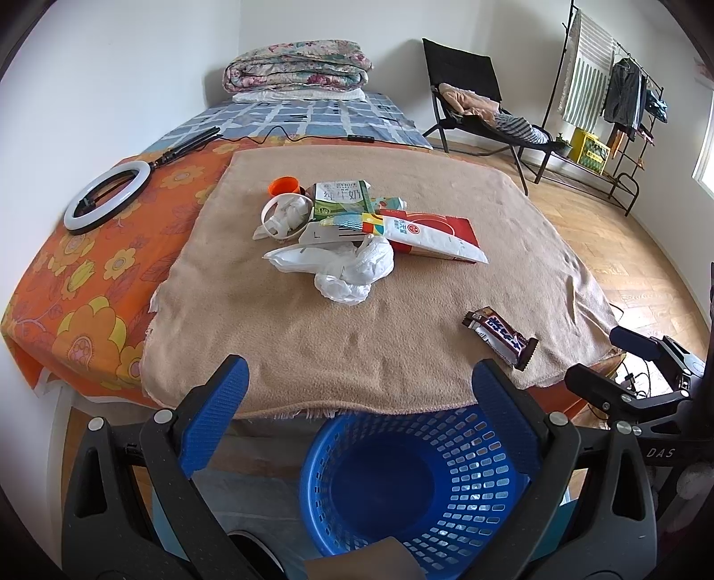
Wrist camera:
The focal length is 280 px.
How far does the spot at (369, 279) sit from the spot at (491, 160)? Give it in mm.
1844

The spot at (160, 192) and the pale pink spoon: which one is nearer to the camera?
Pale pink spoon not found

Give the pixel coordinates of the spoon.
Not in view

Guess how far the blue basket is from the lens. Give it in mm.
264

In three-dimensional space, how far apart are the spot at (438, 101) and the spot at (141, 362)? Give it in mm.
1656

